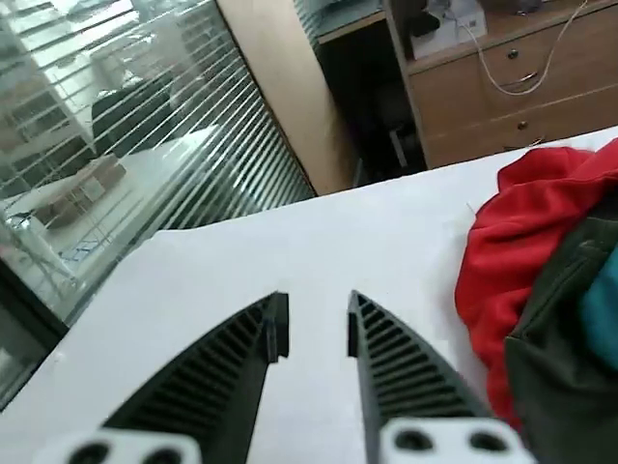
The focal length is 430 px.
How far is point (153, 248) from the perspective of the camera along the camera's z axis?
61.0 cm

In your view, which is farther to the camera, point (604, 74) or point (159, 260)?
point (604, 74)

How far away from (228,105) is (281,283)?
815 mm

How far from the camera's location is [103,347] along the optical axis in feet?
1.525

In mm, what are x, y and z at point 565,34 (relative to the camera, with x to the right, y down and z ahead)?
(741, -572, 1259)

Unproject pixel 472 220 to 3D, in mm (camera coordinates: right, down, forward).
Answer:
(149, -11, 397)

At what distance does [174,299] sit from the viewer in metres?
0.483

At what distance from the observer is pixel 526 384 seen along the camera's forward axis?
0.245m

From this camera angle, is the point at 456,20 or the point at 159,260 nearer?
the point at 159,260

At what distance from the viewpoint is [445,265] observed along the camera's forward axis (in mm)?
361

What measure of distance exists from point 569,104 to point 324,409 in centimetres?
143.8

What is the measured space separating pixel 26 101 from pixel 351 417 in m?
0.689

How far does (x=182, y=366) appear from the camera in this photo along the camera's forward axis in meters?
0.095

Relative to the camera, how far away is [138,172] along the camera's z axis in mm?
840

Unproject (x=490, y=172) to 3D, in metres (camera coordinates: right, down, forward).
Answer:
(0.181, -0.060, 0.436)

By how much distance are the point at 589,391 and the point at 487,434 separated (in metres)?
0.203

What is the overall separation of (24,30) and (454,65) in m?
1.157

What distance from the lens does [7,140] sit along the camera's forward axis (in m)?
0.642

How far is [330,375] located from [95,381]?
25.0 centimetres

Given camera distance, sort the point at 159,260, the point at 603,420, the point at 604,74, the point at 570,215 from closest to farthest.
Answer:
the point at 603,420
the point at 570,215
the point at 159,260
the point at 604,74

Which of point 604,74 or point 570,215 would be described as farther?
point 604,74

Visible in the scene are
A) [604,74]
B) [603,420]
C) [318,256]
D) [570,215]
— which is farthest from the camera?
[604,74]

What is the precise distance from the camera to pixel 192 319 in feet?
1.447
